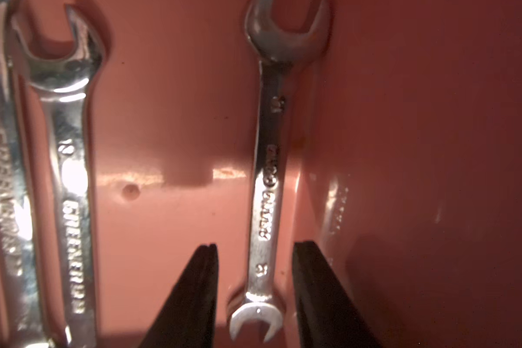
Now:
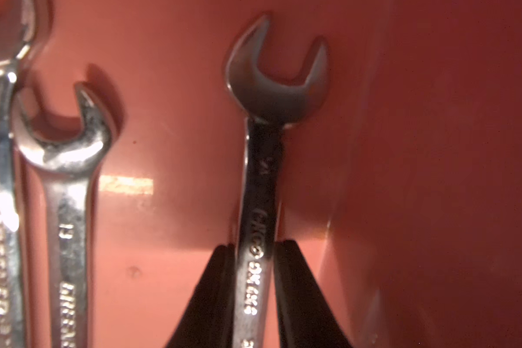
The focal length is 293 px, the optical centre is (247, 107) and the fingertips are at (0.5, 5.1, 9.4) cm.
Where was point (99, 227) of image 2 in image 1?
[97, 146]
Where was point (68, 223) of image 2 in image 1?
[67, 140]
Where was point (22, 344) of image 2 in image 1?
[32, 263]
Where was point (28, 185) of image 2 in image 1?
[27, 106]
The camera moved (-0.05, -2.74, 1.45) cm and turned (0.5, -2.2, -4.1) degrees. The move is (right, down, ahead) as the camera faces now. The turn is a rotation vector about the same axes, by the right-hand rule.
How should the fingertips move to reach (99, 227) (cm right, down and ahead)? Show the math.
In image 1: (97, 146)
Lens distortion: small
Corrected for the turn = (97, 146) rotated by (-0.5, 2.2, 4.1) degrees = (108, 138)
Parallax in y = 138 - 227 = -89 px
Pixels from centre = 138 - 107 = 31 px
Depth = (focal length * move down - pixels from centre * move ahead) / parallax = (293 * (-2.74) - 31 * 1.45) / (-89) = (-802.82 - 44.95) / (-89) = -847.77 / (-89) = 9.5 cm
Right of the camera: about -4.8 cm
Down from the camera: about 3.6 cm
Offset = (right, down, depth) - fingertips = (-4.8, 3.6, 9.5) - (0.5, 5.1, 9.4) = (-5.3, -1.5, 0.1) cm
Is that point where the fingertips would close? no
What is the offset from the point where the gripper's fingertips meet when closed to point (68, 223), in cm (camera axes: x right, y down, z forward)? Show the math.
In image 1: (67, 140)
Lens distortion: small
Corrected for the turn = (67, 140) rotated by (-0.5, 2.2, 4.1) degrees = (80, 130)
Parallax in y = 130 - 223 = -93 px
Pixels from centre = 130 - 107 = 23 px
Depth = (focal length * move down - pixels from centre * move ahead) / parallax = (293 * (-2.74) - 23 * 1.45) / (-93) = (-802.82 - 33.35) / (-93) = -836.17 / (-93) = 9.0 cm
Right of the camera: about -5.5 cm
Down from the camera: about 3.4 cm
Offset = (right, down, depth) - fingertips = (-5.5, 3.4, 9.0) - (0.5, 5.1, 9.4) = (-6.0, -1.7, -0.4) cm
Is that point where the fingertips would close? no
